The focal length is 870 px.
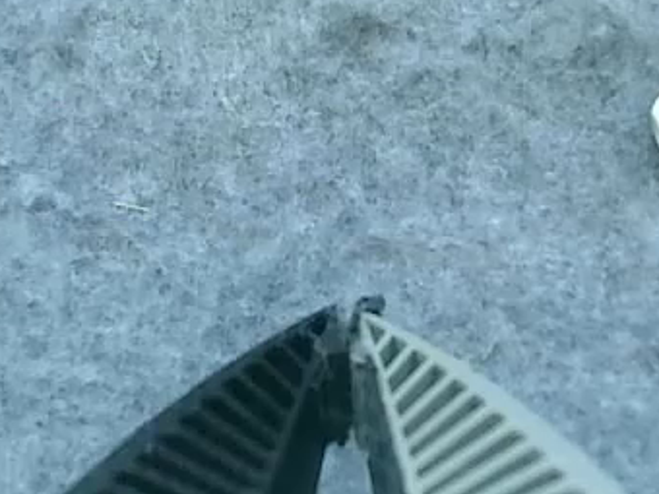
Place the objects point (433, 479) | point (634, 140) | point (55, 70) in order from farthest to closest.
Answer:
1. point (55, 70)
2. point (634, 140)
3. point (433, 479)

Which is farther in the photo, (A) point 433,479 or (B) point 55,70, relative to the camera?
(B) point 55,70

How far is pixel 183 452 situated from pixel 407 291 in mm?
46

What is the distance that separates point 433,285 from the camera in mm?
132

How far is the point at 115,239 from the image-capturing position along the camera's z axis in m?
0.144

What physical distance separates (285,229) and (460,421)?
47 mm

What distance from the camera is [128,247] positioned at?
5.66 inches

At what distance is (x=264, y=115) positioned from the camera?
0.453ft

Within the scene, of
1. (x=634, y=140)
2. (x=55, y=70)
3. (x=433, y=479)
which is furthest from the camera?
(x=55, y=70)

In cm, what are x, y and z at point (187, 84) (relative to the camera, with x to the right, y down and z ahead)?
(-2.3, -2.6, 14.1)

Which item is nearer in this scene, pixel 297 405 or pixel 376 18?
pixel 297 405

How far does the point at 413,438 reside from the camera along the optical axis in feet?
0.335

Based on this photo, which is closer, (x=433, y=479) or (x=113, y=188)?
(x=433, y=479)

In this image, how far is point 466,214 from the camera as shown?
0.430 feet

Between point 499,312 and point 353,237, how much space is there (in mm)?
25

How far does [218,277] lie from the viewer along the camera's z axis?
140 millimetres

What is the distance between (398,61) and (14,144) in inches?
2.58

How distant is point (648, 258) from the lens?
125 millimetres

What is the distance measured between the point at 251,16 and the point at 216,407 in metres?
0.064

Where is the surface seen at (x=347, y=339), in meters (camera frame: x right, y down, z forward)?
(0.003, 0.013, 0.127)

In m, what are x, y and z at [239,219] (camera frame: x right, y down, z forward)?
(-0.014, -0.004, 0.139)

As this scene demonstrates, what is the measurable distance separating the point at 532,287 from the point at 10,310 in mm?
85

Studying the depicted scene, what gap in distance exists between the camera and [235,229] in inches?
5.49
